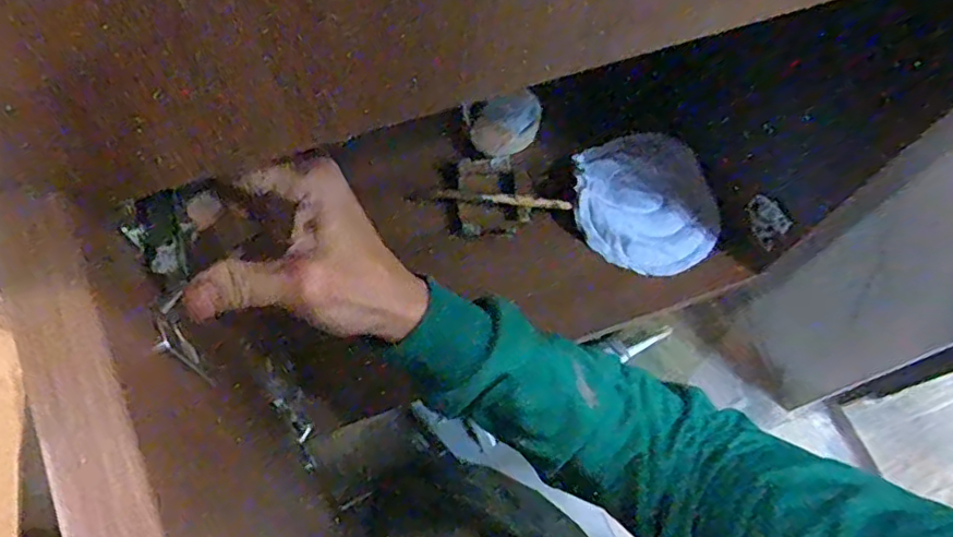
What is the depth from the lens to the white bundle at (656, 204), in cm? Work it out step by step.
Edge pixels: (572, 209), (719, 210)
Real size across the view ≈ 15.4 cm
Size in pixels = sqrt((719 - 572)^2 + (210 - 209)^2) = 147 px
Focal length ≈ 650 px
Distance = focal length * real size / size in pixels = 650 * 15.4 / 147 = 68.1 cm
